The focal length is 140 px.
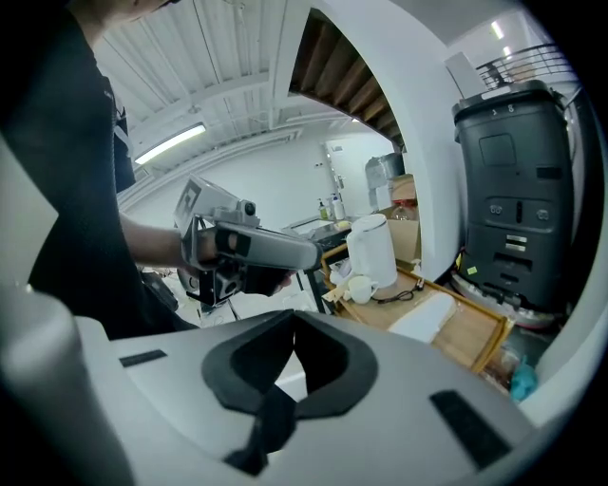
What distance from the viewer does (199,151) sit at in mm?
2455

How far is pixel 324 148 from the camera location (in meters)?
3.10

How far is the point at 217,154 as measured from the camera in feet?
8.05

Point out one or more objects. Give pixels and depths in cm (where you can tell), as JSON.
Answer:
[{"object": "white kettle", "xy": [370, 250], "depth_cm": 47.8}, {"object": "wooden tray", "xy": [477, 335]}, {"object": "white slipper", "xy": [427, 318]}]

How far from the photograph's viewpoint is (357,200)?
3.34m

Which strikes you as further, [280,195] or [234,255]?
[280,195]

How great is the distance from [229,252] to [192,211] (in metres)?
0.06

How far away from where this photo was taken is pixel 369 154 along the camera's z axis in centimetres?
313.9

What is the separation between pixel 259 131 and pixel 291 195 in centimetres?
163.9

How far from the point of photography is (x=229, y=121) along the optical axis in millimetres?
1903

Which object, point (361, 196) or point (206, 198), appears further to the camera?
point (361, 196)

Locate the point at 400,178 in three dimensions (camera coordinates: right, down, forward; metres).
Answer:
(0.986, -0.609, 1.133)

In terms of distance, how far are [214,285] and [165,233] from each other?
11.2 centimetres

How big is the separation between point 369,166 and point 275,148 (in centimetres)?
220.8

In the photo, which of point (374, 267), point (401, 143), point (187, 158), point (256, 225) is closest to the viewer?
point (256, 225)

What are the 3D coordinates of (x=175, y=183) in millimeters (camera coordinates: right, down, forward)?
(-2821, -1368, 2596)

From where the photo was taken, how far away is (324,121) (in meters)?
2.54

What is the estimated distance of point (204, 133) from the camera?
2.01 meters
